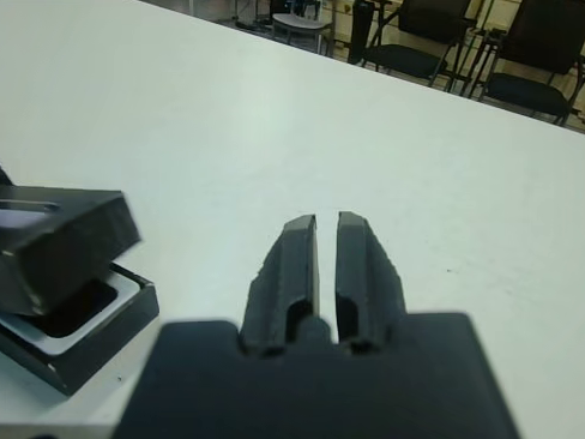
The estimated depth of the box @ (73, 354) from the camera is 0.139 m.
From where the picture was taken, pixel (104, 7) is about 0.698 m away.
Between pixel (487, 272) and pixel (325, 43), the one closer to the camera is pixel (487, 272).
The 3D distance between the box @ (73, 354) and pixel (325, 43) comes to 2.980 m.
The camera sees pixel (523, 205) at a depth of 0.305 m.
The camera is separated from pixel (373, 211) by 0.272 m.
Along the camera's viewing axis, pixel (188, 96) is 0.411 m out.
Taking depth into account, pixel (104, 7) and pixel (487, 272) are 0.789 m apart.
